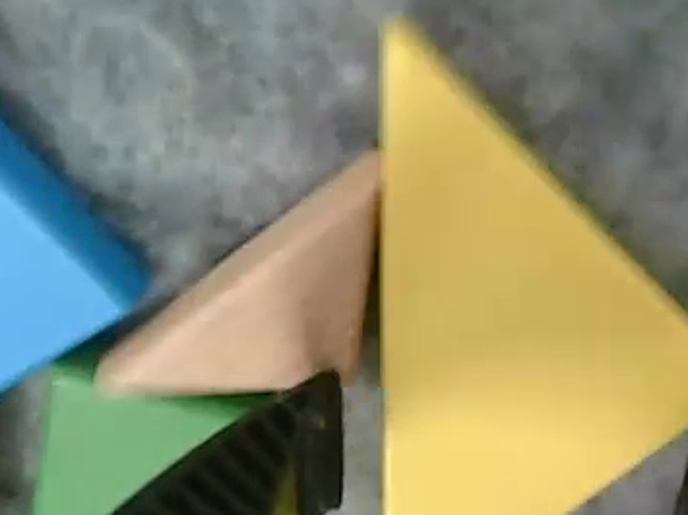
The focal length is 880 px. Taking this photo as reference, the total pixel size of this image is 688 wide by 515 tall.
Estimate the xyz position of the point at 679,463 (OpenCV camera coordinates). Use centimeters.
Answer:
(4.9, 3.0, 12.8)

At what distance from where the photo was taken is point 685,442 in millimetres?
126

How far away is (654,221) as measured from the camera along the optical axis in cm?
10.9

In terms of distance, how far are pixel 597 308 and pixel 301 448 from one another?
39 millimetres

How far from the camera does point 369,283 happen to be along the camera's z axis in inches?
4.54

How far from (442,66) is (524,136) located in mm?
14

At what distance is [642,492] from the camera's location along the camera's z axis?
0.13 meters

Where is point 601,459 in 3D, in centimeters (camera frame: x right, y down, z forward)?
(3.3, 2.6, 11.3)

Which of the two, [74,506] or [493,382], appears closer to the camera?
[493,382]

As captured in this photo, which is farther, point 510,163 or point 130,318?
point 130,318

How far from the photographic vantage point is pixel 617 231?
0.11 m

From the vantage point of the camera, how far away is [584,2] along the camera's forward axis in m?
0.10

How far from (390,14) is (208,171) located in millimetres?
31

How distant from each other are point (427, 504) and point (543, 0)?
6.6 cm

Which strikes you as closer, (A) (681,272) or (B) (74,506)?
(A) (681,272)

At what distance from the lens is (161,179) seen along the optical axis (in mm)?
114

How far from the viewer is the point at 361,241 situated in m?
0.11

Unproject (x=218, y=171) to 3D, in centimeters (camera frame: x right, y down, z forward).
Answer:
(-1.6, -1.1, 11.2)

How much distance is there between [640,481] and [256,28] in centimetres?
8.6

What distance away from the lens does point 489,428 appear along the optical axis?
112 mm
